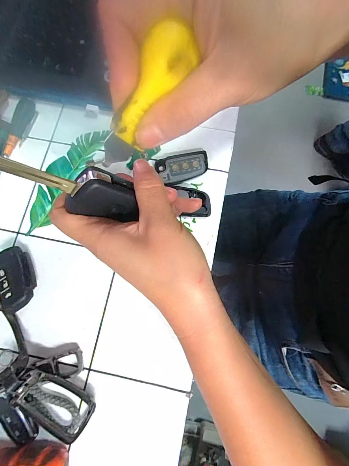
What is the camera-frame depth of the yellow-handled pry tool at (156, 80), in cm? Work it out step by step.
Opposite edges: (194, 36), (103, 163)
True size parallel to the image plane ~ 7.5 cm
Size in the image = sqrt((194 - 103)**2 + (163 - 36)**2) = 156 px
Focal length ~ 240 px
Depth = focal length * true size / size in the image = 240 * 7.5 / 156 = 11.5 cm
